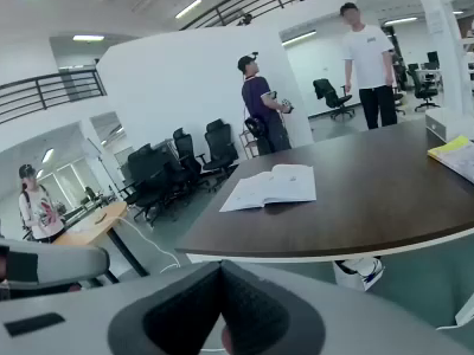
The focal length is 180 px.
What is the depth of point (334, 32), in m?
3.706
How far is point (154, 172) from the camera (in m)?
2.852
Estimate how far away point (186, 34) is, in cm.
276.9
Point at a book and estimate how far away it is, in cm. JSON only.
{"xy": [273, 187], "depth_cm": 64.4}
